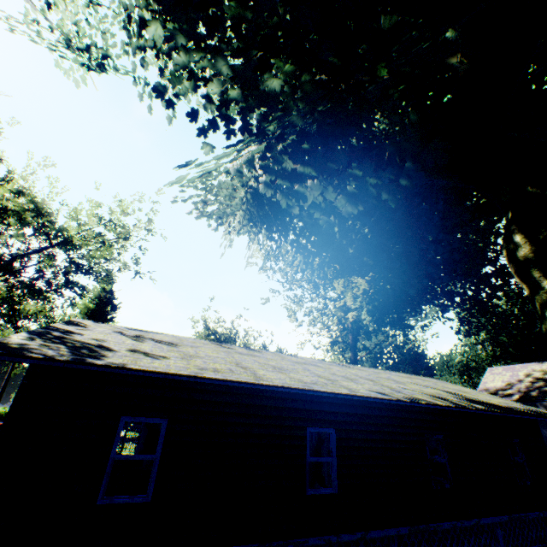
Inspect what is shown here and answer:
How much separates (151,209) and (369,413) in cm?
2442

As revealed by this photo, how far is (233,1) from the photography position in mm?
3801

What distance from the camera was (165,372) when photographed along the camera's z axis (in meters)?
5.88

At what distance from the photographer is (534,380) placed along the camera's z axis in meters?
29.8

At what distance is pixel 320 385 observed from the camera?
791cm

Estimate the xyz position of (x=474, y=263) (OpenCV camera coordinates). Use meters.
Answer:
(7.69, -0.38, 10.45)

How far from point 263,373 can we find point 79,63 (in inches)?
432

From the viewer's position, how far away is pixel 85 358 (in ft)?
18.3

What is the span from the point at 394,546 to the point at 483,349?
64.0 m

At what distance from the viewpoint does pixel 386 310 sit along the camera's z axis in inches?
523

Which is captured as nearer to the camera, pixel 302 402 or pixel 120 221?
pixel 302 402

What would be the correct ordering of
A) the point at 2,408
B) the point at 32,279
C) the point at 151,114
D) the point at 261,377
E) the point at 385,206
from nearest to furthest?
1. the point at 261,377
2. the point at 385,206
3. the point at 151,114
4. the point at 32,279
5. the point at 2,408

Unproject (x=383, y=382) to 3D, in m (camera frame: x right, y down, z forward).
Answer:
(4.58, 4.54, 11.40)

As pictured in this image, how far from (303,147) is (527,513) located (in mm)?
16105

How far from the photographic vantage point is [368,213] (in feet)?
30.3

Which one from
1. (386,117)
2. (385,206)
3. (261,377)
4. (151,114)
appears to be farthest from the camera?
(386,117)

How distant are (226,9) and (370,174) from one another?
423 centimetres

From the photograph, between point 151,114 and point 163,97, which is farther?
point 151,114

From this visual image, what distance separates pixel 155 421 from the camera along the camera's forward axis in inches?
258

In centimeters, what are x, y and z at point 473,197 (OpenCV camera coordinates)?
(887, -335, 1211)

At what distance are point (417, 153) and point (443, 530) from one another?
1156 centimetres

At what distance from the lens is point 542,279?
5363 mm

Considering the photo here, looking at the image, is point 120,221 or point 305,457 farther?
point 120,221
